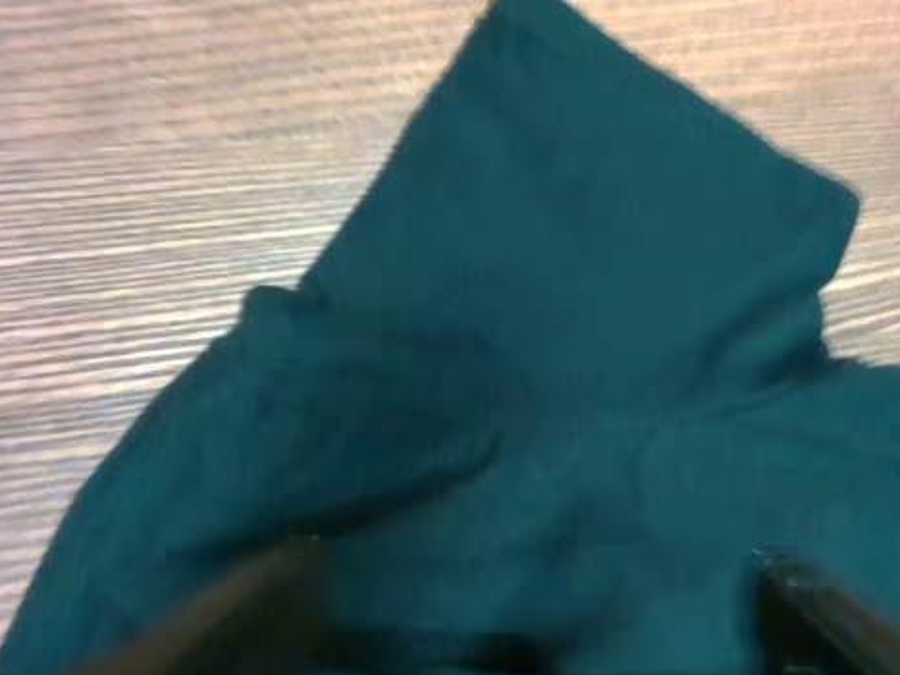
Q: Give the straight-line distance between the dark cloth near x=538, y=404 and the tool tip. Answer in cm. Roughly is fine. Tell me briefly.
A: The fingertips are 10 cm from the dark cloth near x=538, y=404.
